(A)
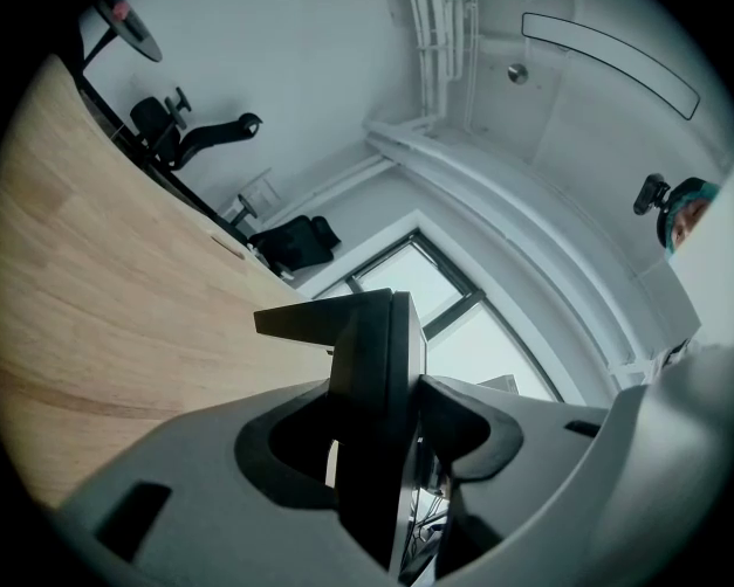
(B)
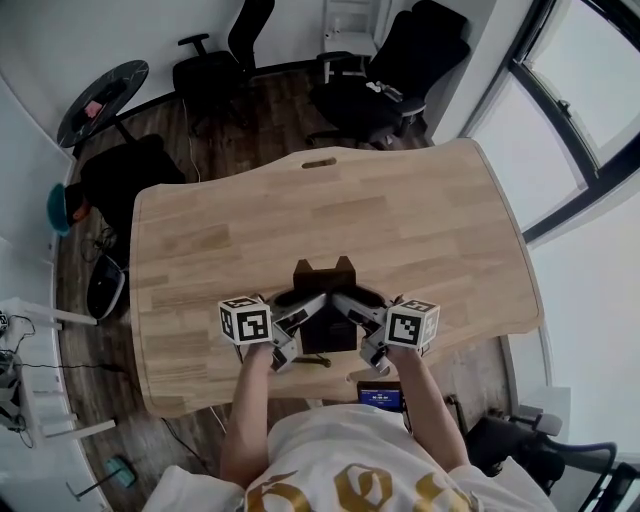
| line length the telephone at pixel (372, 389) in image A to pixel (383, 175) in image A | 7.7 feet |
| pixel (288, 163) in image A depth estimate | 5.1 feet |
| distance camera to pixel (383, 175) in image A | 6.2 feet |
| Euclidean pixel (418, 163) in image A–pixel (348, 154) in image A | 3.1 feet |
